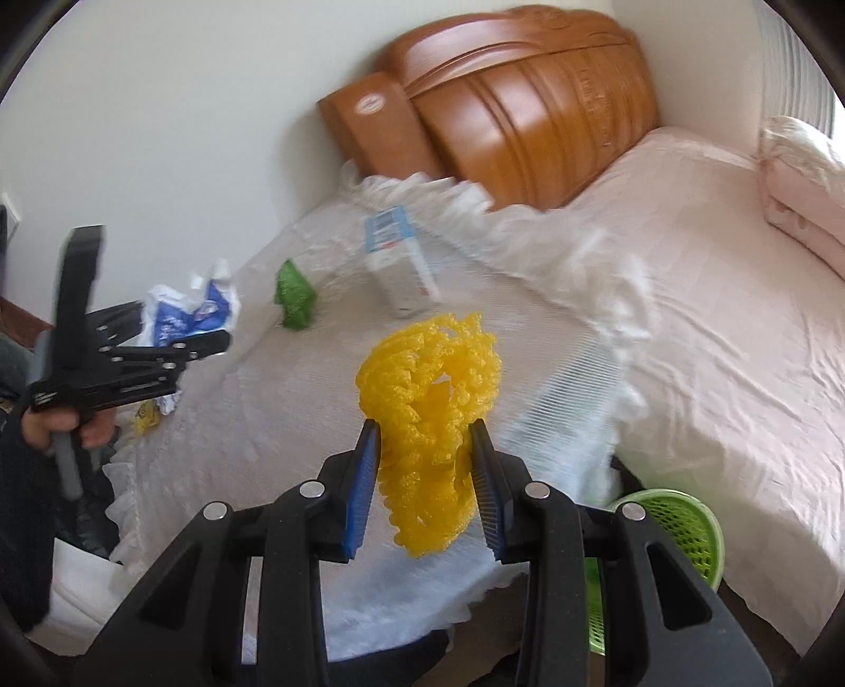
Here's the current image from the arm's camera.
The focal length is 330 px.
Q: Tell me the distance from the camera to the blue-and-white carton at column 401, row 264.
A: Roughly 26.5 centimeters.
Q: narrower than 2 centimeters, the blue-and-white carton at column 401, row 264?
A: Nope.
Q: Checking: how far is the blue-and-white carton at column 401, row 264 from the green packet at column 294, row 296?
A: Roughly 15.7 centimeters.
